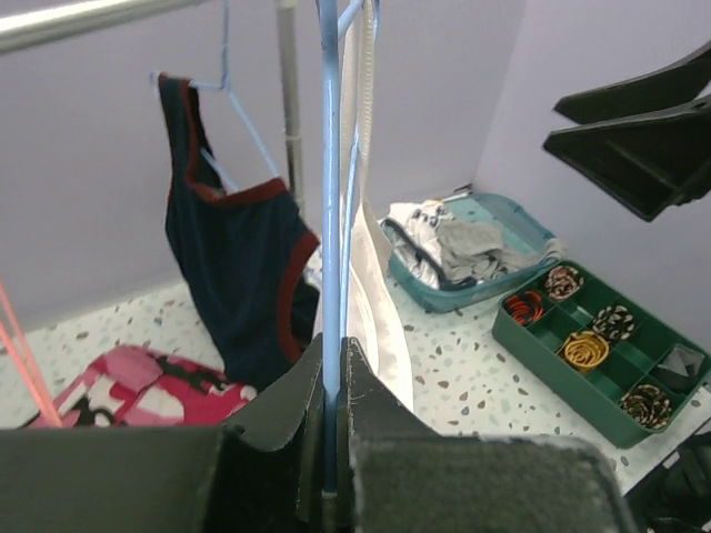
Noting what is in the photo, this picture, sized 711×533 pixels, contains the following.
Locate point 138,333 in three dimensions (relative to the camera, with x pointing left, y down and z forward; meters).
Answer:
(0.396, 0.112, 0.759)

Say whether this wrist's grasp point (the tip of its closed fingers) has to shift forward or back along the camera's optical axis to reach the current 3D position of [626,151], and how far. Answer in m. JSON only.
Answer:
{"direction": "forward", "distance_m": 0.108}

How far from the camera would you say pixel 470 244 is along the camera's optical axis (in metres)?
0.87

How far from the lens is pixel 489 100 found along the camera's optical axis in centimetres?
102.8

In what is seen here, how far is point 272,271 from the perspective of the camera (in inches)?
19.24

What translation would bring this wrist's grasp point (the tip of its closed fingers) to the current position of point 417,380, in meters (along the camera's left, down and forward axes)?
(-0.102, 0.164, 0.593)

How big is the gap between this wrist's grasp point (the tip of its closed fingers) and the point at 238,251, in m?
0.42

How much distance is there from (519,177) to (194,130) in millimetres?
811

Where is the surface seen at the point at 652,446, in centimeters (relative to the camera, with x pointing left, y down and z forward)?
(-46.8, 28.5, 69.0)

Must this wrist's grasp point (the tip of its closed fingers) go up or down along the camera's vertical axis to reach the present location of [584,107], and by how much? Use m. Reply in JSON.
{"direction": "up", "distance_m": 0.153}

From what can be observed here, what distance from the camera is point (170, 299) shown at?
2.685 feet

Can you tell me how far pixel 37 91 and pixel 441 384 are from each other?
28.82 inches

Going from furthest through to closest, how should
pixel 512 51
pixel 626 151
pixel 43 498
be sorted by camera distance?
pixel 512 51 → pixel 626 151 → pixel 43 498

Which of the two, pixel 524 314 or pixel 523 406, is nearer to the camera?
pixel 523 406

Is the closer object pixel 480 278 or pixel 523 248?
pixel 480 278

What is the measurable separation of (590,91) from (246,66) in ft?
1.76

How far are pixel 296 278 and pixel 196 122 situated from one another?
0.751 ft

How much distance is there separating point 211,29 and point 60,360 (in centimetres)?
57.9

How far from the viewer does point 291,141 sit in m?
0.58

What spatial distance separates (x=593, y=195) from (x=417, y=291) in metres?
0.45

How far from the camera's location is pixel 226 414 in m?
0.61

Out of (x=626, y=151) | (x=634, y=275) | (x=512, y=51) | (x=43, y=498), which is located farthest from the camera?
(x=512, y=51)

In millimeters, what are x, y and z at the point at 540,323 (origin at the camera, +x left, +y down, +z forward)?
(-335, 101, 813)

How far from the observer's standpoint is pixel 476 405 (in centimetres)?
71.6

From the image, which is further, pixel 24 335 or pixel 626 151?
pixel 24 335

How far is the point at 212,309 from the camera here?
680mm

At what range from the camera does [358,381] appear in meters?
0.10
